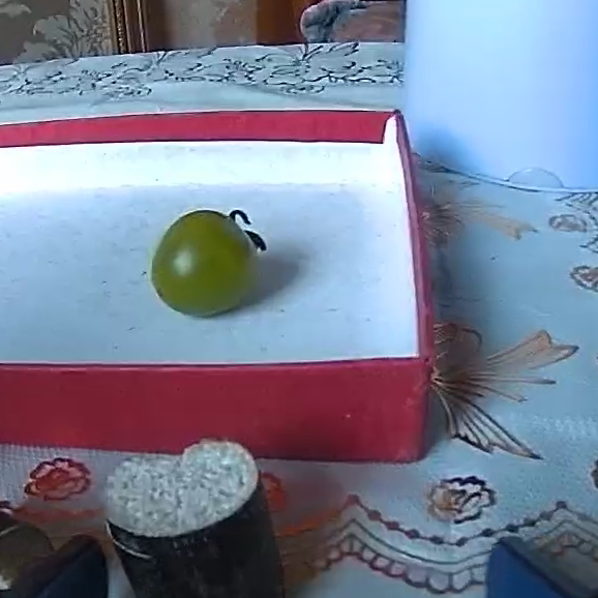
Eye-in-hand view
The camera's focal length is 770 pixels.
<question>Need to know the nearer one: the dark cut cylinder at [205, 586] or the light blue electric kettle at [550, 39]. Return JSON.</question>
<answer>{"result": "dark cut cylinder"}</answer>
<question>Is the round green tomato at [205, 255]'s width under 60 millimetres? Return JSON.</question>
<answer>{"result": true}</answer>
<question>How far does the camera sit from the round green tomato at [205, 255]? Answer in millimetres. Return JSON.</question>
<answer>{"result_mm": 239}</answer>
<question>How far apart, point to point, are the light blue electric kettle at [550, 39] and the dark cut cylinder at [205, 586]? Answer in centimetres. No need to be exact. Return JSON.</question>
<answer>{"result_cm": 29}</answer>
